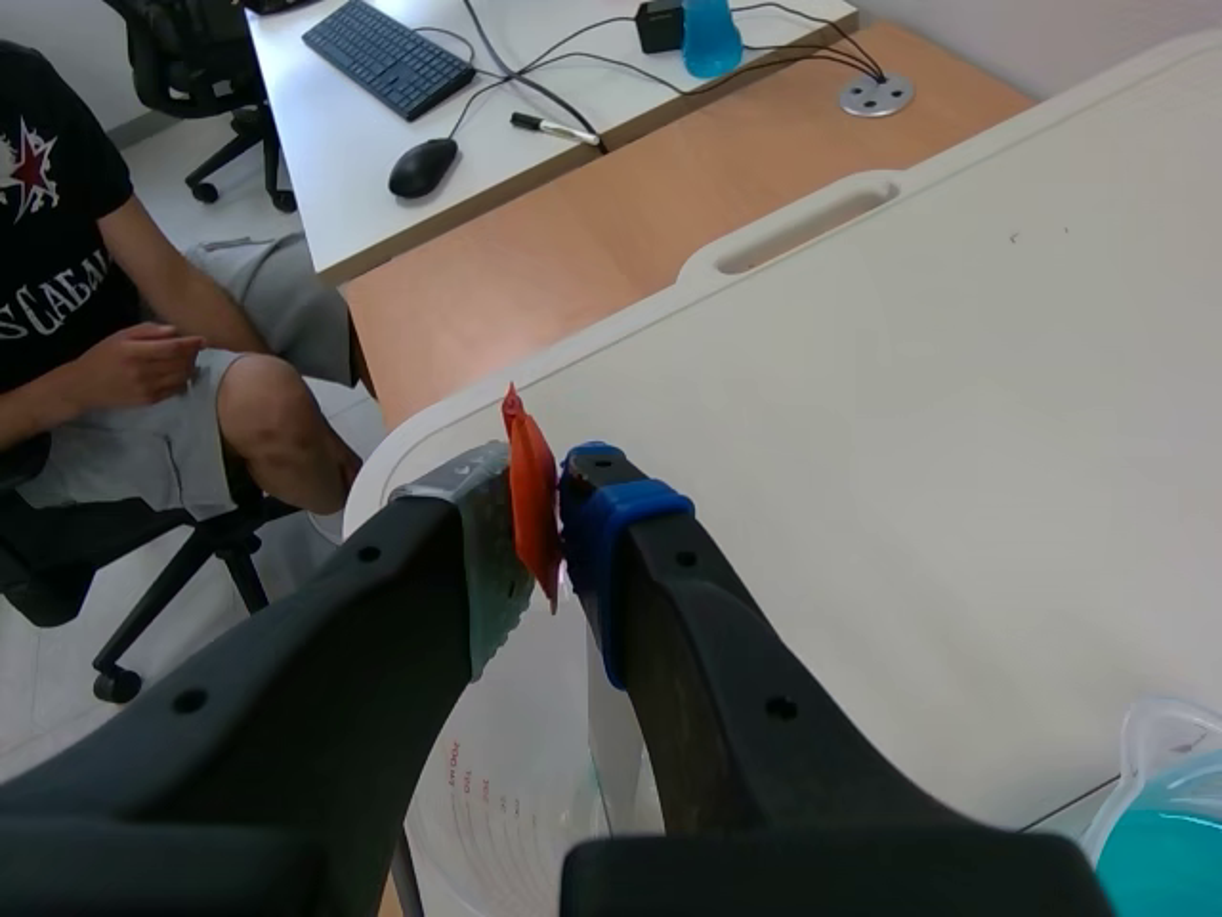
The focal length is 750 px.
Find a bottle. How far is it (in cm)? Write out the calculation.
Pixel: (711, 33)
Edges: (684, 39), (739, 39)
Size in the image = 739 - 684 = 55 px
Physical size ≈ 6.1 cm
Distance = focal length · physical size / size in the image = 750 · 6.1 / 55 = 83.2 cm
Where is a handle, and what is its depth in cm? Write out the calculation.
Pixel: (863, 191)
Edges: (682, 280), (899, 175)
Size in the image = √((899 - 682)² + (280 - 175)²) = 241 px
Physical size ≈ 12.4 cm
Distance = focal length · physical size / size in the image = 750 · 12.4 / 241 = 38.6 cm
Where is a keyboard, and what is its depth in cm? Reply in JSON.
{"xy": [413, 75], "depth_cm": 96.8}
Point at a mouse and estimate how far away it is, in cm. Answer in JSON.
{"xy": [422, 167], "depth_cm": 83.1}
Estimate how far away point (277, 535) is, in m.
1.556
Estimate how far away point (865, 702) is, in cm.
24.7
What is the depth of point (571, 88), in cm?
88.1
